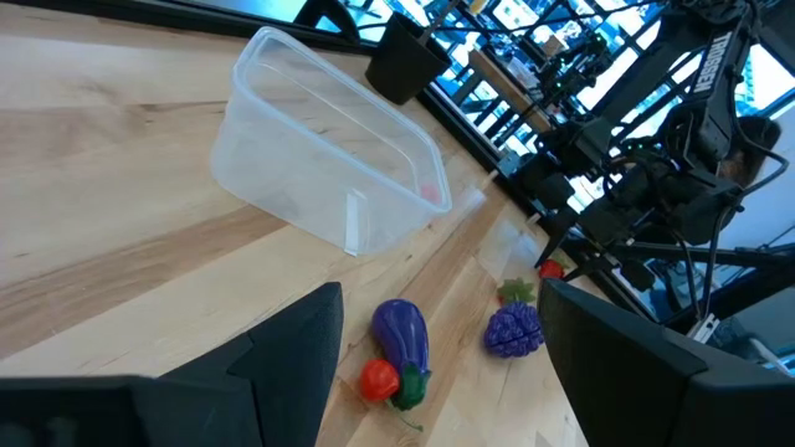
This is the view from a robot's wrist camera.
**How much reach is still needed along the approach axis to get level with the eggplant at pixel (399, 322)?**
approx. 5.7 in

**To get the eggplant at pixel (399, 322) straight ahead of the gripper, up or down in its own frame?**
down

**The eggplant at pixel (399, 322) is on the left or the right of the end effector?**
left

